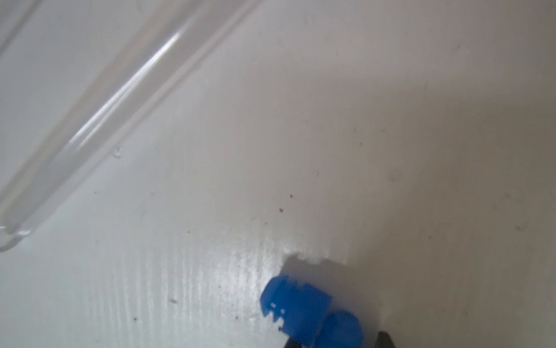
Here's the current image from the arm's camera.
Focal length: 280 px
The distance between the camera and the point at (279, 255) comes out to 10 centimetres.
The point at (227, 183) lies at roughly 10 centimetres from the camera.
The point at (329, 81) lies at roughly 9 centimetres from the camera.
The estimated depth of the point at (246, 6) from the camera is 9 centimetres.
